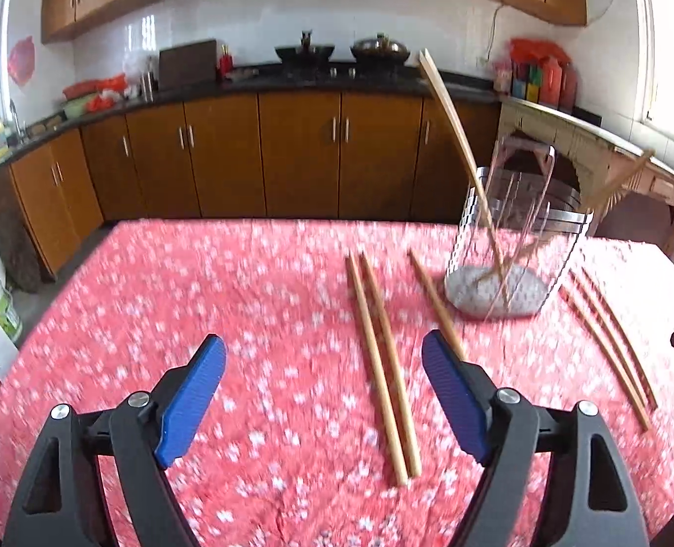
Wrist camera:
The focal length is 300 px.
1. Point to a red floral tablecloth, then give the depth in m. If it isn't there, say null.
(179, 321), 0.3 meters
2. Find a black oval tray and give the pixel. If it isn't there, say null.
null
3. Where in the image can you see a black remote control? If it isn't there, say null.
null
